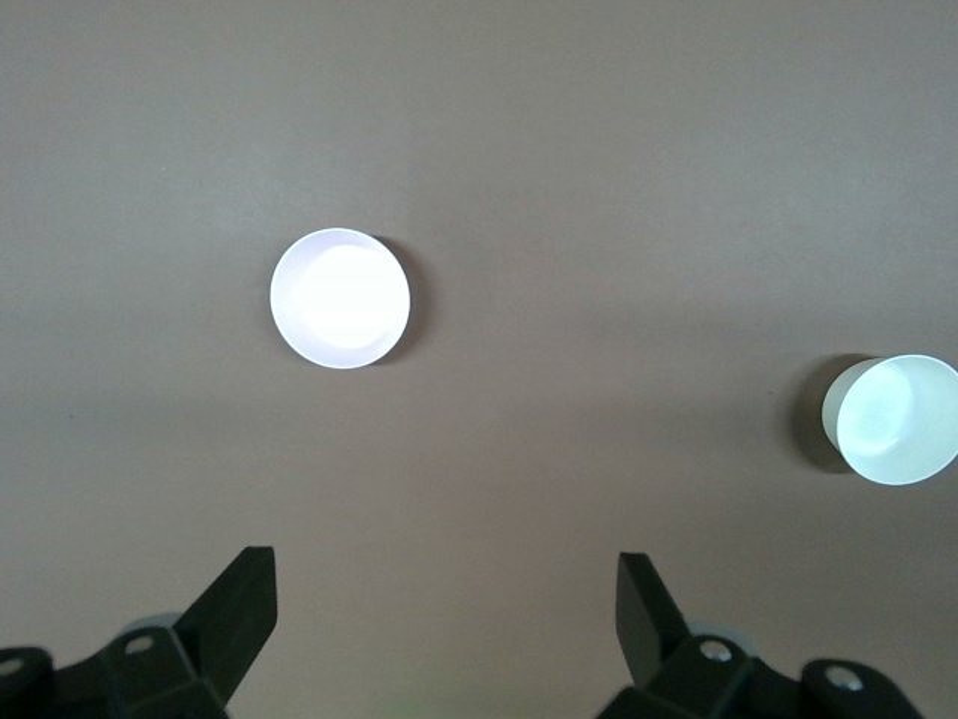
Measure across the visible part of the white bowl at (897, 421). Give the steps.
Actual span ≈ 11.3 cm
Opposite edges: (889, 357), (889, 484)
Span in pixels = 484 - 357 = 127 px
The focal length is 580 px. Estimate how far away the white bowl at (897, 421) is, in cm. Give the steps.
Distance from the camera = focal length × actual span / span in pixels = 580 × 11.3 / 127 = 51.6 cm
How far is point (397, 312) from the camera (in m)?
0.52
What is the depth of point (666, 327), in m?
0.54
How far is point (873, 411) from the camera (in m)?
0.53
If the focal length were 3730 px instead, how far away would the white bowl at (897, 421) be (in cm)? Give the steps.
Distance from the camera = focal length × actual span / span in pixels = 3730 × 11.3 / 127 = 331.9 cm
